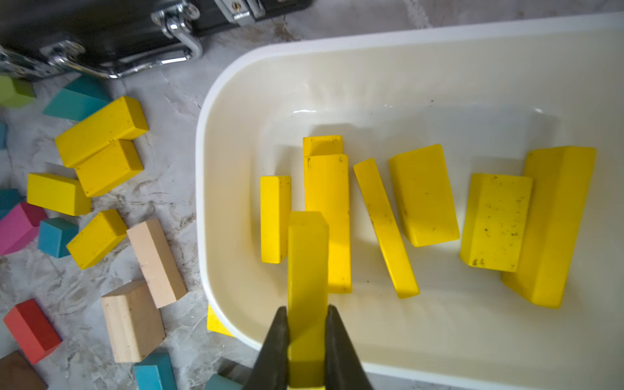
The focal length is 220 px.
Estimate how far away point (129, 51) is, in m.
0.184
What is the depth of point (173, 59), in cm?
18.5
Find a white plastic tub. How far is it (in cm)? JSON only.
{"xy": [499, 90], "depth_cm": 13.6}
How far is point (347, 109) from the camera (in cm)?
16.6
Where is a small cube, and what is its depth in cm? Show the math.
Pixel: (100, 236)
Edge pixels: (74, 259), (120, 217)
Apparent size = √((120 - 74)² + (259 - 217)²) = 62 px
Actual size ≈ 6.1 cm
Distance from the camera = focal length · actual size / apparent size = 220 · 6.1 / 62 = 21.6 cm
